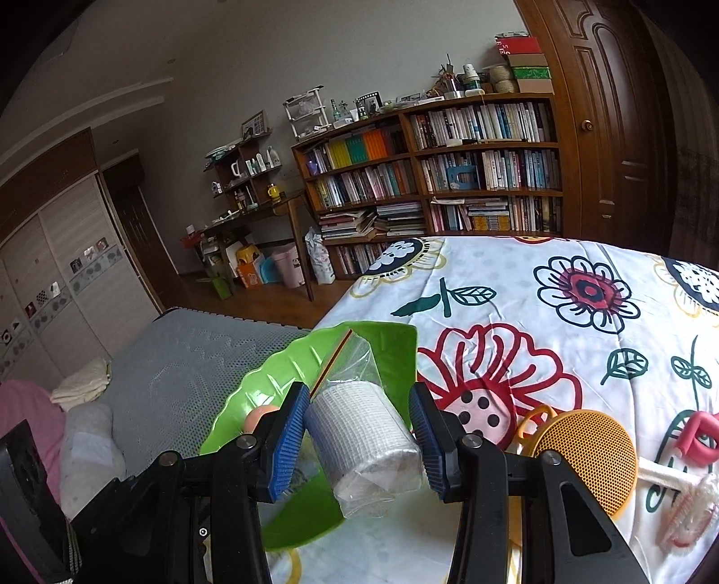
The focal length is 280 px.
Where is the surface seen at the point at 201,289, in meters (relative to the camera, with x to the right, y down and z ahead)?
(-2.022, -0.348, 3.069)

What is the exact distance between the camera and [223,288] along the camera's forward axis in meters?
2.53

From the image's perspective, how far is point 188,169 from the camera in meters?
2.44

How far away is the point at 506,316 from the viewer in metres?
0.28

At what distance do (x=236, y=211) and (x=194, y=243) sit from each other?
1101 millimetres

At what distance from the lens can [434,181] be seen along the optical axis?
1375 millimetres

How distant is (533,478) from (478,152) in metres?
1.52

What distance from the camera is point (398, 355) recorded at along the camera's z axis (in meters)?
0.25

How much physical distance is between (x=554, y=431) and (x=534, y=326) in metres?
0.18

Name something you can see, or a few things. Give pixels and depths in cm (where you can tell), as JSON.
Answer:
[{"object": "brush", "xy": [688, 517]}, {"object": "clear bag", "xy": [364, 431]}, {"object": "pink clip", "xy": [693, 434]}, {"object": "sponge", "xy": [257, 413]}, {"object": "flowered tablecloth", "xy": [562, 315], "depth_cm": 24.6}]

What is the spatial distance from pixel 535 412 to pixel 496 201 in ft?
4.61

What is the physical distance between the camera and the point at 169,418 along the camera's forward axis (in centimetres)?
75.3

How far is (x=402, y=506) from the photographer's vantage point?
0.537 feet

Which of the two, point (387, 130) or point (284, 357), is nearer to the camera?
point (284, 357)

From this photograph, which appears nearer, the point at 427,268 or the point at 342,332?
the point at 342,332

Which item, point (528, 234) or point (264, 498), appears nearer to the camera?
point (264, 498)

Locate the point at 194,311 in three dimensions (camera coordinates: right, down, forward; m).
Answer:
(-1.028, -0.031, 1.480)

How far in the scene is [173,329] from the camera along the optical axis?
1.36 m
